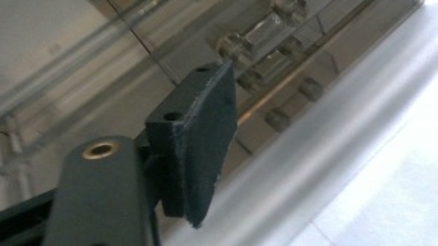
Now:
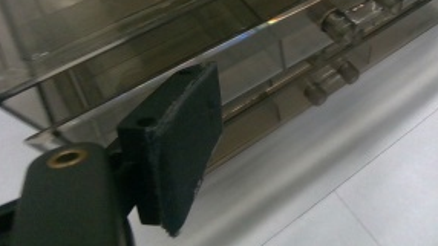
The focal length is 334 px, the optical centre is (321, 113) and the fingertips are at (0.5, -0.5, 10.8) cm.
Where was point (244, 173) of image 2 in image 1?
[220, 216]
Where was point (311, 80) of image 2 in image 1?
[272, 105]
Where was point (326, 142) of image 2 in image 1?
[301, 168]
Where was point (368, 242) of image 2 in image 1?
out of view
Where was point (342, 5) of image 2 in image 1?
[240, 25]
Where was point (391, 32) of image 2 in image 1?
[352, 34]
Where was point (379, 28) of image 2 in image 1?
[329, 34]
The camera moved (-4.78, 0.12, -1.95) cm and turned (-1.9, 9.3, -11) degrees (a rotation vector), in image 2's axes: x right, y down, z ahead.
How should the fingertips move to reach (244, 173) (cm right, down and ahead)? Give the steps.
Same point in image 1: (220, 216)
Lens distortion: small
Corrected for the turn = (220, 216) rotated by (1.9, -9.3, 11) degrees = (140, 183)
Shift in x = 140 - 244 = -104 px
Pixels from centre = 140 - 321 = -181 px
Depth = (focal length * move right - pixels from centre * move ahead) / shift = (334 * (-4.78) - (-181) * (-1.95)) / (-104) = (-1596.52 - 352.95) / (-104) = -1949.47 / (-104) = 18.7 cm
Right of the camera = (x - centre x) * depth / focal length = (244 - 321) * 18.7 / 334 = -4.3 cm
Down from the camera = (y - centre y) * depth / focal length = (173 - 113) * 18.7 / 334 = 3.4 cm
From the fingertips = (right, down, depth) - fingertips = (-4.3, 3.4, 18.7) - (0.5, -0.5, 10.8) = (-4.8, 3.9, 7.9) cm
Between the fingers? no
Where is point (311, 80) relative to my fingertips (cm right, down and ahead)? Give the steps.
Same point in image 1: (272, 105)
Lens distortion: small
Corrected for the turn = (272, 105) rotated by (1.9, -9.3, 11) degrees = (219, 79)
Shift in x = 219 - 311 = -92 px
Pixels from centre = 219 - 321 = -102 px
Depth = (focal length * move right - pixels from centre * move ahead) / shift = (334 * (-4.78) - (-102) * (-1.95)) / (-92) = (-1596.52 - 198.9) / (-92) = -1795.42 / (-92) = 19.5 cm
Right of the camera = (x - centre x) * depth / focal length = (311 - 321) * 19.5 / 334 = -0.6 cm
Down from the camera = (y - centre y) * depth / focal length = (80 - 113) * 19.5 / 334 = -1.9 cm
From the fingertips = (right, down, depth) - fingertips = (-0.6, -1.9, 19.5) - (0.5, -0.5, 10.8) = (-1.1, -1.4, 8.7) cm
Between the fingers? no
